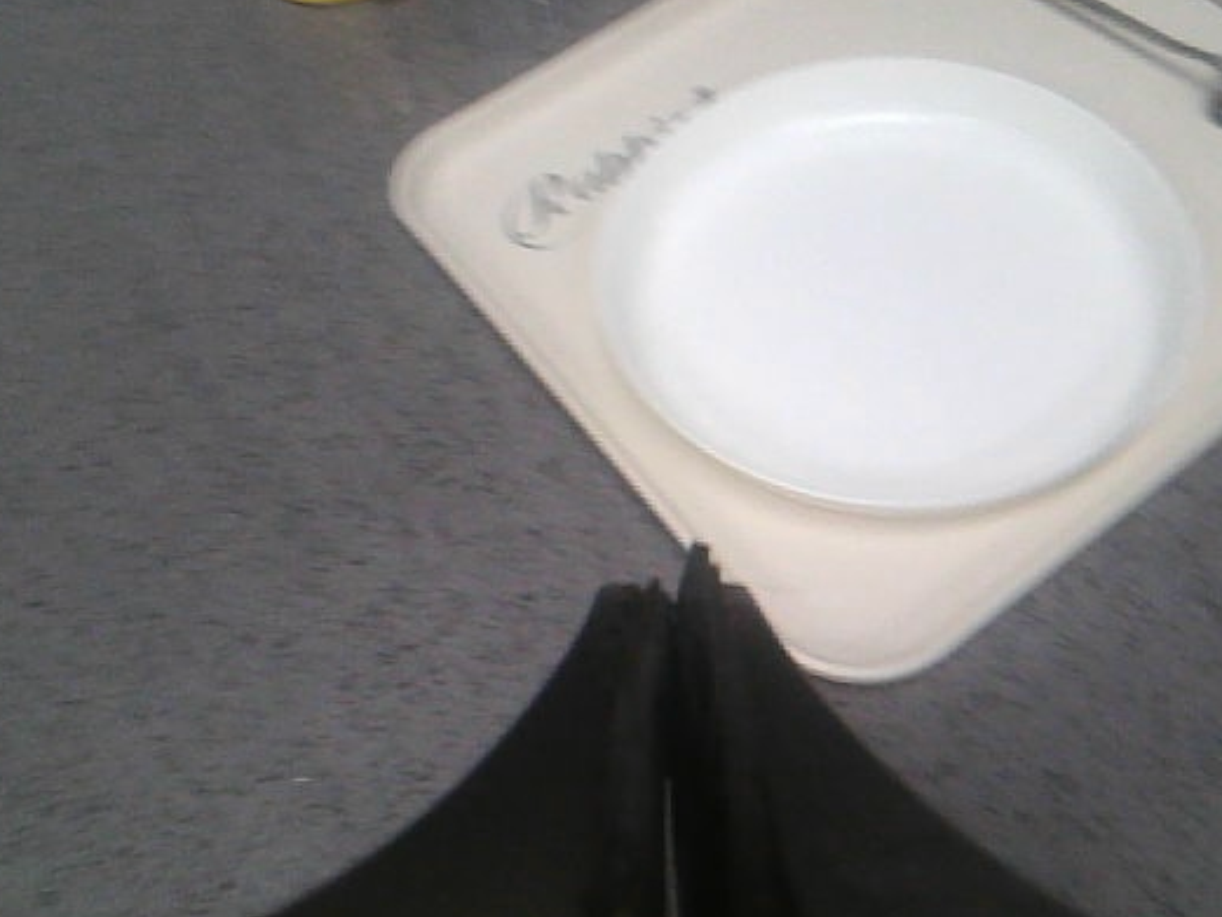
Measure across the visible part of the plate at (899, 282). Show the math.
True span ≈ 18.7 cm
Opposite edges: (594, 286), (1202, 286)
Apparent span = 1202 − 594 = 608 px
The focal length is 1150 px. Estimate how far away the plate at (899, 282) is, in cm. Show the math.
Distance from the camera = focal length × true span / apparent span = 1150 × 18.7 / 608 = 35.4 cm
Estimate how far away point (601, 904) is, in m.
0.06
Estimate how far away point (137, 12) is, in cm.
52.8
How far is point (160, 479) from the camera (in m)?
0.37
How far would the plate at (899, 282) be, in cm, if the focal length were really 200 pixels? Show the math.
Distance from the camera = focal length × true span / apparent span = 200 × 18.7 / 608 = 6.2 cm
